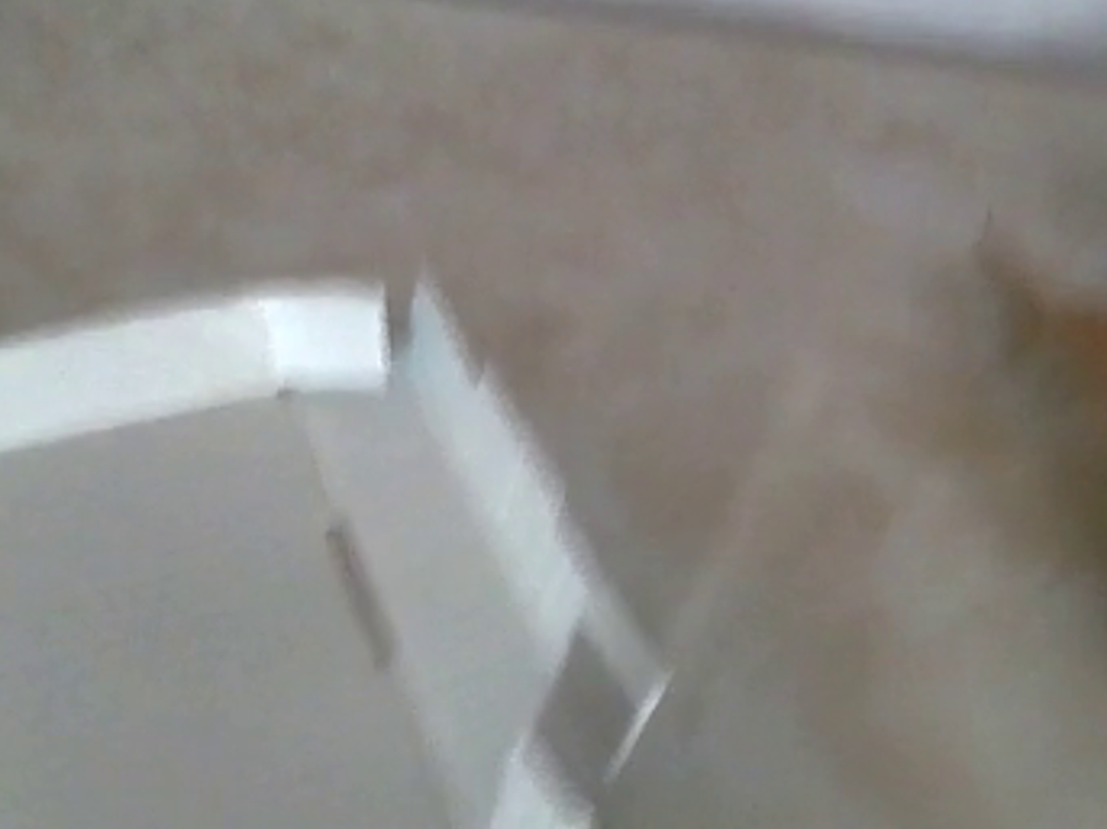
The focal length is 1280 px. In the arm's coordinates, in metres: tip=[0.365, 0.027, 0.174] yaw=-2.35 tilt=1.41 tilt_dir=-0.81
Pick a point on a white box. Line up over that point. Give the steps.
White box: at (75, 633)
Where the gripper would land: below the image
Gap right in the image ≈ -0.076 m
Gap up in the image ≈ 0.113 m
Image right, in the arm's axes = (cos(yaw), sin(yaw)) = (cos(-2.35), sin(-2.35)) = (-0.703, -0.711)
Image up, in the arm's axes = (-sin(yaw), cos(yaw)) = (0.711, -0.703)
Move = gap right × image right + gap up × image up = -0.076 × (-0.703, -0.711) + 0.113 × (0.711, -0.703) = (0.134, -0.025) m
Target = tip + move = (0.365, 0.027) + (0.134, -0.025) = (0.499, 0.002) m
Distance to move = √(0.134² + (-0.025)²) = 0.136 m
Lined up before the move (within 0.02 m)? 0.136 ≥ 0.02, so no
